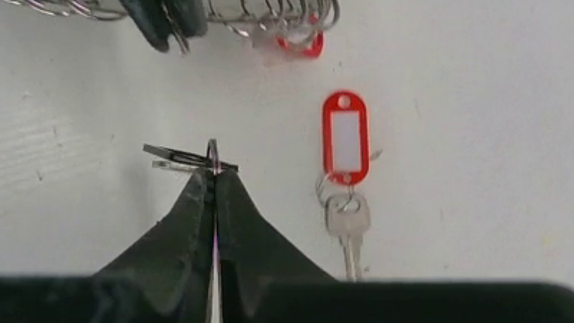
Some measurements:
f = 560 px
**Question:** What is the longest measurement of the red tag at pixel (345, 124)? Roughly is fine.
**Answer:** 5 cm

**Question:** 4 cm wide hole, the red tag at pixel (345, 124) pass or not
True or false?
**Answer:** True

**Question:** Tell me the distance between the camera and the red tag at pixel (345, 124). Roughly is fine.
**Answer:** 29 cm

